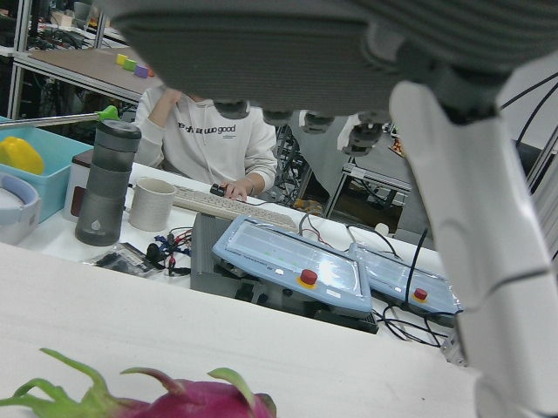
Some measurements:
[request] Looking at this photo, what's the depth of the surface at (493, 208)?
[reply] 0.069 m
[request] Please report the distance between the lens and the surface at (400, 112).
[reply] 0.079 m
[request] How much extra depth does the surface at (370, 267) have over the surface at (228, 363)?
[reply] 0.532 m
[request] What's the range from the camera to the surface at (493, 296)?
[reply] 0.069 m
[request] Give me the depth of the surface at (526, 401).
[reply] 0.067 m
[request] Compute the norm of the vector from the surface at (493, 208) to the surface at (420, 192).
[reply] 0.014 m
